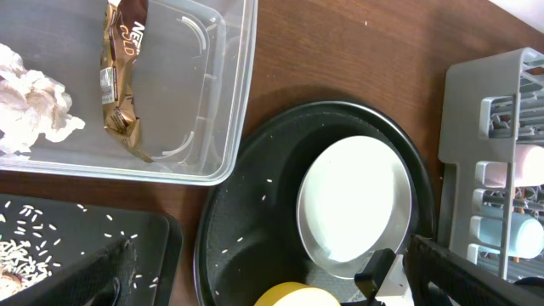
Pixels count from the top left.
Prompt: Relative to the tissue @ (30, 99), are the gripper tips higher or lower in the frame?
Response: lower

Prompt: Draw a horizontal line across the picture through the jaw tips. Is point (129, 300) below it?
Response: yes

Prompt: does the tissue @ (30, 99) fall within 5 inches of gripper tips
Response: no

